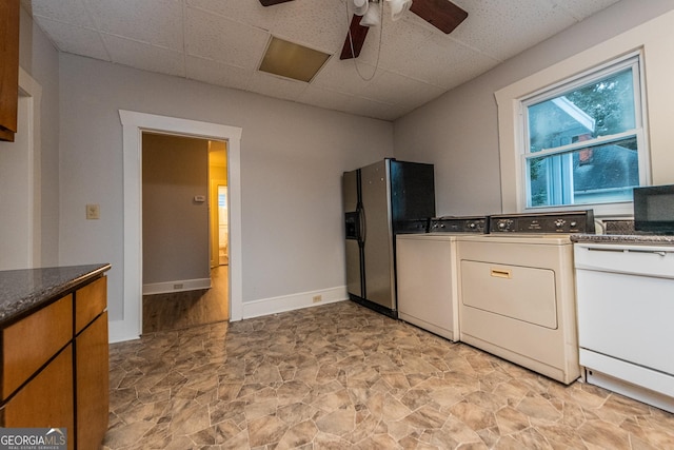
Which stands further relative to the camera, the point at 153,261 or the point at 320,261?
the point at 153,261

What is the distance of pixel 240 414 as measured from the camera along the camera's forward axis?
4.87 ft

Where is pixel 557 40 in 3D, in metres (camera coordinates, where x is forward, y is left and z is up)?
(2.26, -1.79, 1.49)

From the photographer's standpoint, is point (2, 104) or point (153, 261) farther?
point (153, 261)

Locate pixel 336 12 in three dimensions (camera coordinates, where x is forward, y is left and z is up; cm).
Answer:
(199, 0, 152)

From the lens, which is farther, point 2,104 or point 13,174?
point 13,174

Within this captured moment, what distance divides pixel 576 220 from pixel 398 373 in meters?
1.66

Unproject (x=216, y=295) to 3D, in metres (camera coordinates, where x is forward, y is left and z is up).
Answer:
(4.04, 1.75, -1.02)

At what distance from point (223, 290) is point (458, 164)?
3.78 meters

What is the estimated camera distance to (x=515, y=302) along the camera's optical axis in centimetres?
190

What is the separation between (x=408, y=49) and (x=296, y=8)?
1.02 meters

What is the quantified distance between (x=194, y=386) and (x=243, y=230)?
159cm

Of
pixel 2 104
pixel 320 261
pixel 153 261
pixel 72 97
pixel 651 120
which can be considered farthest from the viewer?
pixel 153 261

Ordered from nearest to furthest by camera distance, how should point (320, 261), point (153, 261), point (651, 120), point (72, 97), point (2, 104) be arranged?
point (2, 104)
point (651, 120)
point (72, 97)
point (320, 261)
point (153, 261)

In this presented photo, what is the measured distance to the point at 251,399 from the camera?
1.61 m

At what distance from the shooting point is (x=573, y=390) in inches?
63.7

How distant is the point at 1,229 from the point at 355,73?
3.00 m

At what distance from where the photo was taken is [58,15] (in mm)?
1938

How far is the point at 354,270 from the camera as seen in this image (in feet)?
11.3

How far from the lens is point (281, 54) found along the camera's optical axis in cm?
245

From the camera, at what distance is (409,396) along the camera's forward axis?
62.9 inches

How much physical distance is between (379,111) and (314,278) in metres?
2.35

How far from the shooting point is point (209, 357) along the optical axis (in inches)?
83.8
